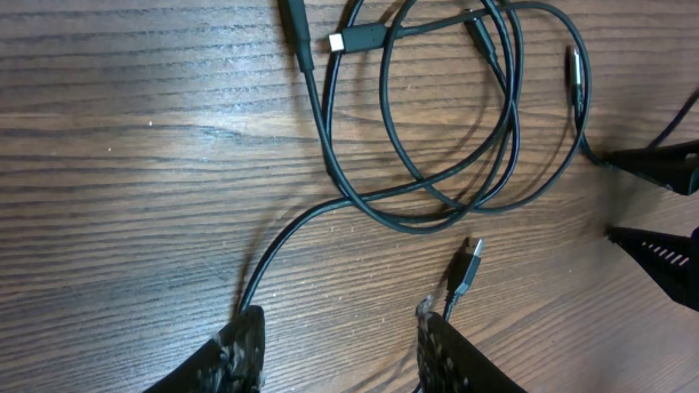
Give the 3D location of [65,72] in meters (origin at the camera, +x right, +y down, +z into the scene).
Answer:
(-0.110, -0.048, 0.142)

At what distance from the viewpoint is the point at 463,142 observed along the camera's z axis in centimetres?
24.0

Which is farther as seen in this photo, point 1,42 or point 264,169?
point 264,169

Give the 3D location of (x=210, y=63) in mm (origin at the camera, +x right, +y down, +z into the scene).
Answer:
(-62, -59, 164)

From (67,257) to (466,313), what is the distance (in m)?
0.25

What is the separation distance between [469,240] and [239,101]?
18.0 centimetres

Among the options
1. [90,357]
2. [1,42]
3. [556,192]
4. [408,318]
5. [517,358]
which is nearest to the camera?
[1,42]

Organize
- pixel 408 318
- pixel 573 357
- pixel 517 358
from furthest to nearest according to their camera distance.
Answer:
pixel 573 357
pixel 517 358
pixel 408 318

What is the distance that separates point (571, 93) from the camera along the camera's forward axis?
0.912 feet

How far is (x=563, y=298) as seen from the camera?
1.092 ft

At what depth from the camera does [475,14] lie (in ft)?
0.72

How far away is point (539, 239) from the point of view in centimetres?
29.9

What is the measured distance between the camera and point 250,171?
18.3cm

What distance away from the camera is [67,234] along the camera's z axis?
0.15m

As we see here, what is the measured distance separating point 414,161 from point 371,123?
38 millimetres

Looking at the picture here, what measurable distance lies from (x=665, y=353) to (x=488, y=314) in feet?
1.15

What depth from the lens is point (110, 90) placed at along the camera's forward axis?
0.15 meters

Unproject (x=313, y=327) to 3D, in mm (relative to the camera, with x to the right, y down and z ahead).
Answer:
(-21, 77, 219)

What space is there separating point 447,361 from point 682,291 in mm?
314

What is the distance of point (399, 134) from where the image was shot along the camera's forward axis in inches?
8.55

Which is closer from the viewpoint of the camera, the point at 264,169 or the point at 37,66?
the point at 37,66

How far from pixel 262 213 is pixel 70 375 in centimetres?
11.1

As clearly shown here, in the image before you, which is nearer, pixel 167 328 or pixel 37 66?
pixel 37 66
